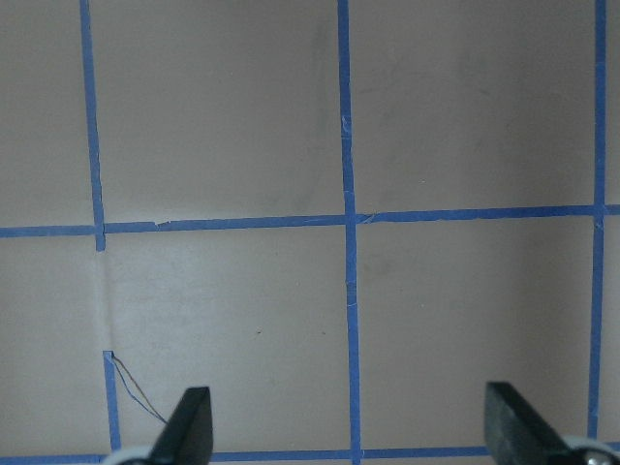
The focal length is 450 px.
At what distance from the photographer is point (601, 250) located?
1.419ft

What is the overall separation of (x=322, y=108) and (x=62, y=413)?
405 millimetres

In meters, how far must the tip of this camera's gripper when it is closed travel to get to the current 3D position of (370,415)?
0.322

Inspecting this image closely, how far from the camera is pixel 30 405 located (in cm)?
46.0

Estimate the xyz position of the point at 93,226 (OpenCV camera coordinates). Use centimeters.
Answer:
(-21.4, -0.6, 44.2)

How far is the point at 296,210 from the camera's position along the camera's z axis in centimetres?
43.6

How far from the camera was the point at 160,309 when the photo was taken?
44.8 centimetres

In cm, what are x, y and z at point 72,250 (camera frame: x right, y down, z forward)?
(-23.7, 1.8, 44.5)

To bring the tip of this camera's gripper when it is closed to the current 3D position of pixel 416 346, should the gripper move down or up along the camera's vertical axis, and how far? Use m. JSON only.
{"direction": "down", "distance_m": 0.055}

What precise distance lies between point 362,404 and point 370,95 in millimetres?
303

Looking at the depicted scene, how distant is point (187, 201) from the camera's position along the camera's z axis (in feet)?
1.435

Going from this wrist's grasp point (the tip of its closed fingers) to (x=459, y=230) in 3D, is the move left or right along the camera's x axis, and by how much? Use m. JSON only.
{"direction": "right", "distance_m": 0.130}

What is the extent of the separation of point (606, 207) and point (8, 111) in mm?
583

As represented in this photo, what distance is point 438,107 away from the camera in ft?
1.390

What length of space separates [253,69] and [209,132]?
0.236 feet

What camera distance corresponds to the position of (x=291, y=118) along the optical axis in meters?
0.428

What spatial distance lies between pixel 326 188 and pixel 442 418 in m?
0.257

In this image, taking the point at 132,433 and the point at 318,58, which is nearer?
the point at 318,58

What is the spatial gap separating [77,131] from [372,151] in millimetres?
284

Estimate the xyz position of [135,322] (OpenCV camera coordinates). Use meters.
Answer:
(-0.177, 0.089, 0.450)

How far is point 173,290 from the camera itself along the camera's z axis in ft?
1.463

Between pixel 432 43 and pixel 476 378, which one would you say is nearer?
pixel 432 43

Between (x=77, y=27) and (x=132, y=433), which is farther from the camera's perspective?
(x=132, y=433)

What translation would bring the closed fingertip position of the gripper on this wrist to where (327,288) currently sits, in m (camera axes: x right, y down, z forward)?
(0.004, -0.003, 0.282)

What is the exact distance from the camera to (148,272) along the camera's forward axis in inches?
17.52
